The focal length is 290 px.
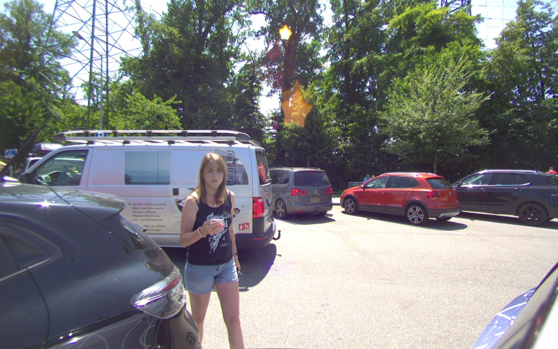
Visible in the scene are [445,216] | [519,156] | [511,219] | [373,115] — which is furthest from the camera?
[373,115]

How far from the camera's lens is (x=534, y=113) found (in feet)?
64.7

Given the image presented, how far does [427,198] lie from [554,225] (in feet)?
12.3

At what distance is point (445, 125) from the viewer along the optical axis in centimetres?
1608

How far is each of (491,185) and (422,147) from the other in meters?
8.61

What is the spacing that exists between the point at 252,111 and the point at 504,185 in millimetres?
21811

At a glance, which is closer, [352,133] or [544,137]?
[544,137]

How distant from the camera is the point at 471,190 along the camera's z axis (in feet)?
31.7

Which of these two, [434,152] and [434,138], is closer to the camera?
[434,138]

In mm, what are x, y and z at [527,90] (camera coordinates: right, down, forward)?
(17953, -5505, 20565)

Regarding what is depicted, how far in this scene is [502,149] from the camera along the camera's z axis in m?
20.1

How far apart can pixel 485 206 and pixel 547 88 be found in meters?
20.5

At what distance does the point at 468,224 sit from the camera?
8167 millimetres

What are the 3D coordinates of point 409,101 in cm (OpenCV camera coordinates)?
(814, -405, 1757)

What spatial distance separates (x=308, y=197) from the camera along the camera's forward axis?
349 inches

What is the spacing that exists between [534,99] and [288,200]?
25125 mm

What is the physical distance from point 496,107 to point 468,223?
1914cm

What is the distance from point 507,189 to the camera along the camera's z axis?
8.90m

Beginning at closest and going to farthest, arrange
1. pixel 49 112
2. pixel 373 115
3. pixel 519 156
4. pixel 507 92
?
1. pixel 519 156
2. pixel 507 92
3. pixel 373 115
4. pixel 49 112

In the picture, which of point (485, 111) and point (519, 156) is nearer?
point (519, 156)

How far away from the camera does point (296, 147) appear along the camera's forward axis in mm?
19077

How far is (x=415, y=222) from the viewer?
328 inches

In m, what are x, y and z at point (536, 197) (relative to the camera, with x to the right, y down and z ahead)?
(7.54, 0.72, 8.33)
